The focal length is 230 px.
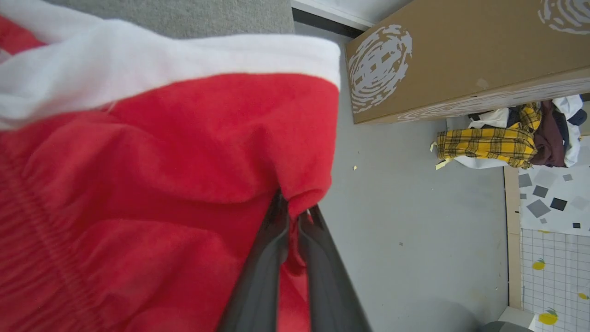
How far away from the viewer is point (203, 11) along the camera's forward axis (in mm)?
153

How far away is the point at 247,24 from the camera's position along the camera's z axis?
0.174 m

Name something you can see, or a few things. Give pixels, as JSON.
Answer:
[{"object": "grey floor", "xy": [415, 221]}, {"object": "brown cardboard box", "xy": [461, 55]}, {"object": "garment", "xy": [161, 184]}]

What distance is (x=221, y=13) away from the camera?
0.531 ft
